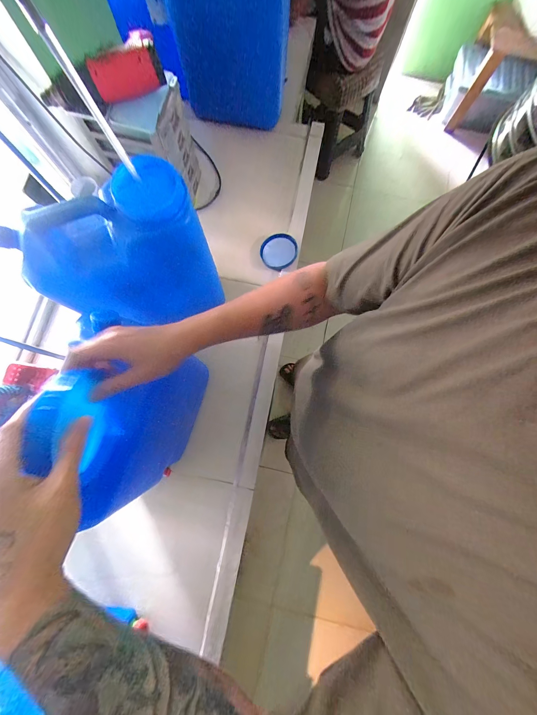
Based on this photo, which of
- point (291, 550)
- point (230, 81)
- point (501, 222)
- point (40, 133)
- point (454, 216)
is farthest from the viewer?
point (291, 550)

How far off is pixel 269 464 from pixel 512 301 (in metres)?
1.338

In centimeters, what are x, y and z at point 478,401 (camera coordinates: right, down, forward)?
(13.4, 2.8, 16.9)

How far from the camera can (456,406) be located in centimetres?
18.0

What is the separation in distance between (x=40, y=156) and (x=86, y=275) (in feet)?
1.810

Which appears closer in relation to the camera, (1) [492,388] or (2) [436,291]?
(1) [492,388]

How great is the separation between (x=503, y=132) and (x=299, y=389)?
2092mm

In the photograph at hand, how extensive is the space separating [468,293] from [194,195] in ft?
3.148

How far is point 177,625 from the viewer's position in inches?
25.62

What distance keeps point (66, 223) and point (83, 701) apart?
56.1 centimetres

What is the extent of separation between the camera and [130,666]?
7.65 inches

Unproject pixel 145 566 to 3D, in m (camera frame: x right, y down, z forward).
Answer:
(-0.324, 0.552, 0.697)

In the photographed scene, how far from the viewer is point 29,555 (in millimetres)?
192

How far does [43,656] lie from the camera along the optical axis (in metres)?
0.170

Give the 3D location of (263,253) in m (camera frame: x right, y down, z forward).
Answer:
(-0.017, -0.342, 0.865)

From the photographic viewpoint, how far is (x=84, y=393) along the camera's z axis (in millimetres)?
284

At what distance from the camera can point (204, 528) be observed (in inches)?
28.41

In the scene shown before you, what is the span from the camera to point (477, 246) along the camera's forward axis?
0.195m

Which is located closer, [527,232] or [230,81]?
[527,232]

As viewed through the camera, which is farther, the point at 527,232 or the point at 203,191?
the point at 203,191

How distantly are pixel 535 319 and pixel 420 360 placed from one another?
73mm

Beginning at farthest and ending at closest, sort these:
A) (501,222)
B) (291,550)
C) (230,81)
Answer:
(291,550)
(230,81)
(501,222)

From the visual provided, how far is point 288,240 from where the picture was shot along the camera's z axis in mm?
867
